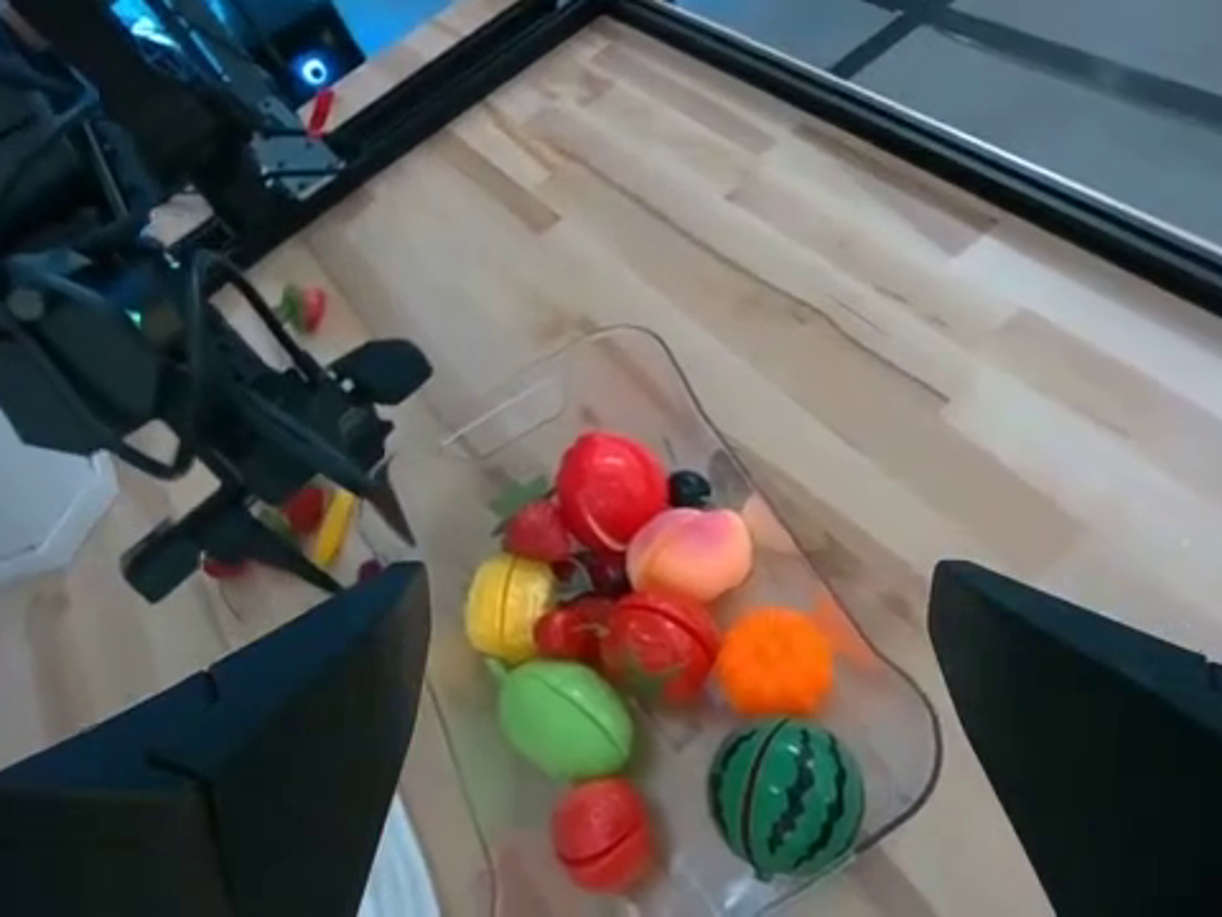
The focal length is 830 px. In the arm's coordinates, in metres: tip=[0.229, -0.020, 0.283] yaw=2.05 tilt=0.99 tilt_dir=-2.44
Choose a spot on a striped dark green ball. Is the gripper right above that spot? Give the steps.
Striped dark green ball: pixel (785, 793)
Spot straight below the gripper: (879, 883)
Gap right in the image: about -0.026 m
Gap up in the image: about 0.025 m
Image right, in the arm's axes = (cos(yaw), sin(yaw)) = (cos(2.05), sin(2.05)) = (-0.461, 0.887)
Image up, in the arm's axes = (-sin(yaw), cos(yaw)) = (-0.887, -0.461)
Move = gap right * image right + gap up * image up = -0.026 * (-0.461, 0.887) + 0.025 * (-0.887, -0.461) = (-0.010, -0.035) m
Goal = tip + move = (0.229, -0.020) + (-0.010, -0.035) = (0.219, -0.055) m
Length of the move = sqrt((-0.010)^2 + (-0.035)^2) = 0.036 m
Lined up (within 0.02 m)? 0.036 >= 0.02, so no
